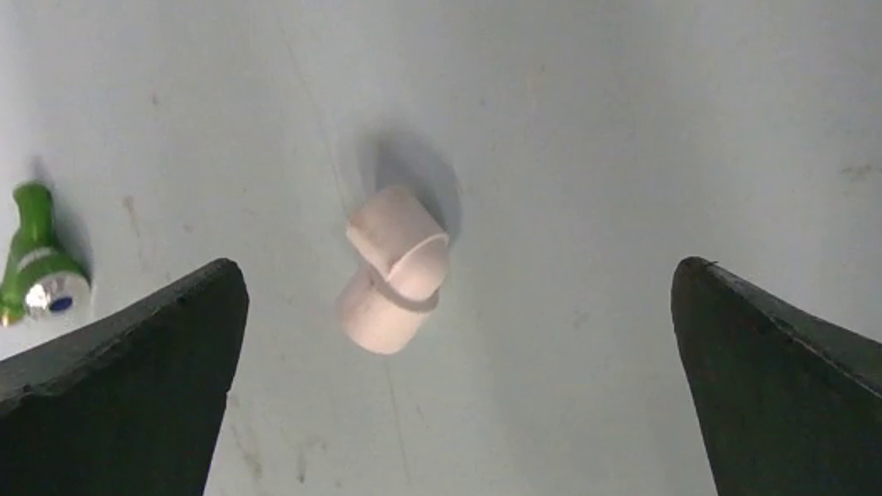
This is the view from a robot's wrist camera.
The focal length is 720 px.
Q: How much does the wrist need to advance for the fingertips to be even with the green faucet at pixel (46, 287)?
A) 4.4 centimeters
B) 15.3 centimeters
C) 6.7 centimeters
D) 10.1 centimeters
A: B) 15.3 centimeters
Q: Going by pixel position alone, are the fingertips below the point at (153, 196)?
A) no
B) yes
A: B) yes
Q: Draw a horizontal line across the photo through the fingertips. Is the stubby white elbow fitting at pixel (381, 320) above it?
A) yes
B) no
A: B) no
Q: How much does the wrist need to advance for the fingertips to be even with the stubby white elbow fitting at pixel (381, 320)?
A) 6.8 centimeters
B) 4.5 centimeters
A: A) 6.8 centimeters
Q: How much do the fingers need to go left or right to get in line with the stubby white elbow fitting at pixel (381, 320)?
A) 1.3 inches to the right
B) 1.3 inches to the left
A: B) 1.3 inches to the left
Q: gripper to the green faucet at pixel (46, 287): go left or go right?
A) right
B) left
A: B) left
